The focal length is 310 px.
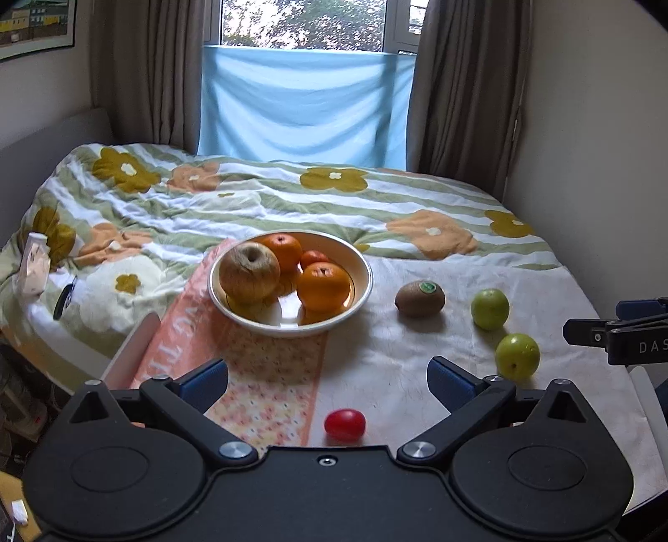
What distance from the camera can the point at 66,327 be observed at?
53.7 centimetres

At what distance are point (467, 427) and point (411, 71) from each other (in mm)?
1705

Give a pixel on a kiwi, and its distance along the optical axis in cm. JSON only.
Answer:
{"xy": [420, 298], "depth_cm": 35.6}

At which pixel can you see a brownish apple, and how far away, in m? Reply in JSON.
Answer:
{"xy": [249, 271], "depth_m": 0.323}

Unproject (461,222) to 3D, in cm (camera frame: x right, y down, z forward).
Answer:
(46.6, -23.5, 99.3)

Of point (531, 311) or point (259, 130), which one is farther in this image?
point (259, 130)

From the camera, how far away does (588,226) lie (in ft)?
2.639

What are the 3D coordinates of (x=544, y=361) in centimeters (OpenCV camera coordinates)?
(27.5, 9.1, 31.7)

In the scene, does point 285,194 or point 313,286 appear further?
point 285,194

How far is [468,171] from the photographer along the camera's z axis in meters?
1.418

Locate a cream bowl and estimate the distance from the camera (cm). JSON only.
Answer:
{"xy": [363, 267], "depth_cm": 39.1}

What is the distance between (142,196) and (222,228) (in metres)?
0.415

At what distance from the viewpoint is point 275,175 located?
1141 mm

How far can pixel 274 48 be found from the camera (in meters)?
1.199

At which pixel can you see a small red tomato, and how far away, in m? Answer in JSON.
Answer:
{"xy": [345, 424], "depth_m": 0.238}

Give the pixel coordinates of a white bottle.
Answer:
(34, 267)

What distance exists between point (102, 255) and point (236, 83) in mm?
1147

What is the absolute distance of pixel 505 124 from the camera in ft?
3.918

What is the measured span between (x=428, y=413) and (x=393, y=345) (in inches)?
3.51

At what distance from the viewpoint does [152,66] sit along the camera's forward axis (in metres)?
1.045

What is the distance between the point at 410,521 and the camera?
0.042 m

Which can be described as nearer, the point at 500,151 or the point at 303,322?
the point at 303,322

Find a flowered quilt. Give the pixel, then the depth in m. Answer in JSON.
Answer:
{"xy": [292, 200], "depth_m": 1.025}
